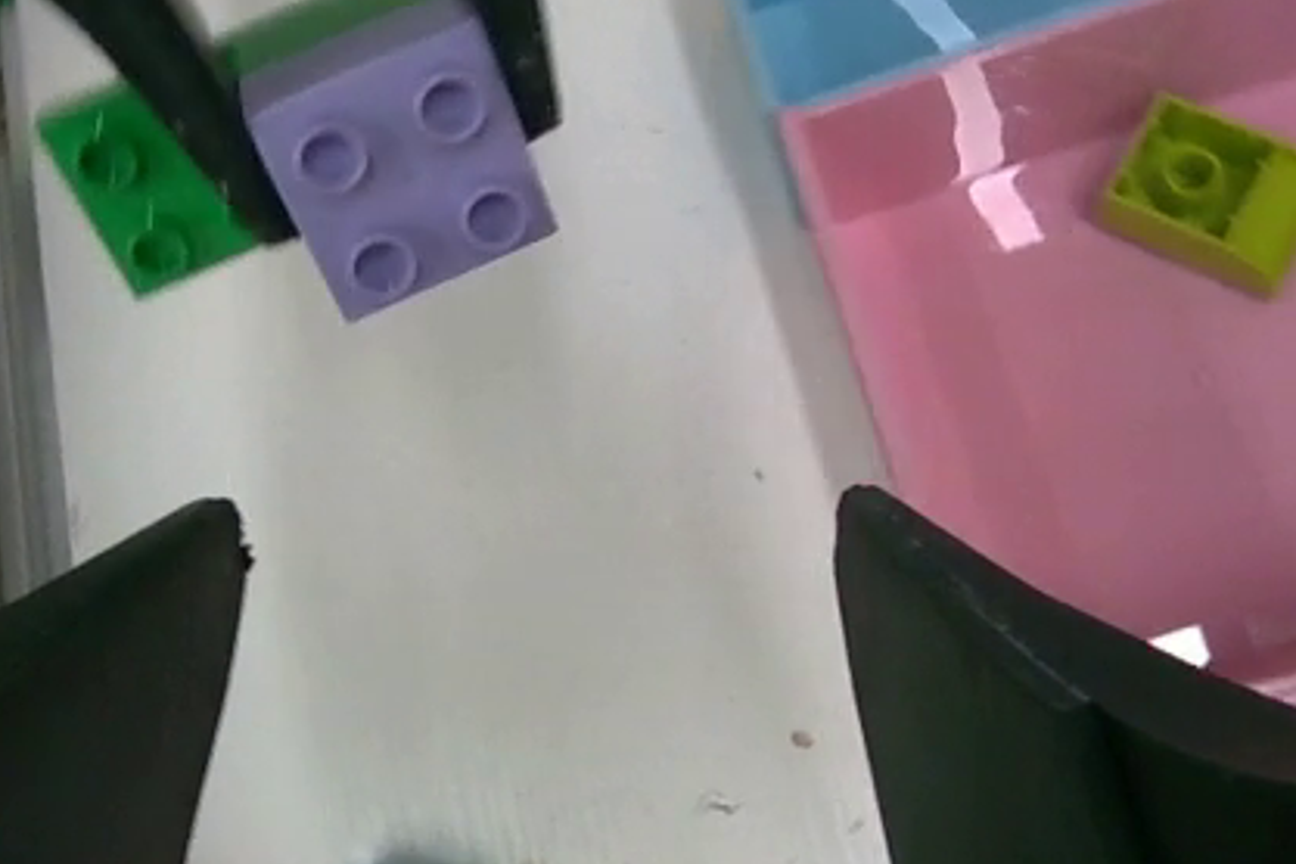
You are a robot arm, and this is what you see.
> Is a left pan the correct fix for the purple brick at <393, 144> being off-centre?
yes
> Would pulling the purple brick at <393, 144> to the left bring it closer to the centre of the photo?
no
